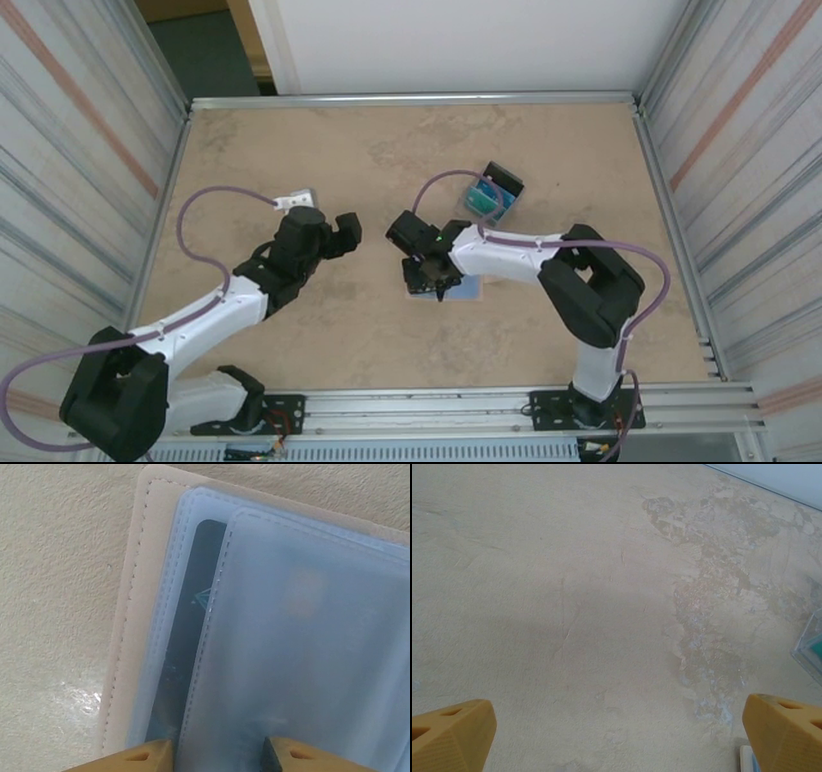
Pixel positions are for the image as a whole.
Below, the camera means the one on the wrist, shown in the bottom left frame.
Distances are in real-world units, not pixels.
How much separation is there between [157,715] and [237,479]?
6.9 cm

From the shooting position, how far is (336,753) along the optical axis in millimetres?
93

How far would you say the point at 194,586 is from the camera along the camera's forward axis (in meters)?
0.090

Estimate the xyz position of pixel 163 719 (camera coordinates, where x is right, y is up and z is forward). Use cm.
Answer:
(-1.2, -2.9, 9.7)

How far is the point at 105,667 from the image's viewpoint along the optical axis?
0.343 ft

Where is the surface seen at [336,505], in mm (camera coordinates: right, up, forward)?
(34, 29, 87)

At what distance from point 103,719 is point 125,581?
45mm

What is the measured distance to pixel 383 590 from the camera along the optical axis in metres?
0.084

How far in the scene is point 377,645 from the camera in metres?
0.086

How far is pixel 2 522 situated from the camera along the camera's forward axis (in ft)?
0.334

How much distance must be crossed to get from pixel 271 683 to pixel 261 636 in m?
0.013

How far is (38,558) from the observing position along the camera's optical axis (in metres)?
0.102

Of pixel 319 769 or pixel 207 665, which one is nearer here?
pixel 319 769

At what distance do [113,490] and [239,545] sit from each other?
39mm

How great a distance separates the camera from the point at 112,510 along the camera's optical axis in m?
0.096

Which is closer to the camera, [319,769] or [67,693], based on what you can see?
[319,769]
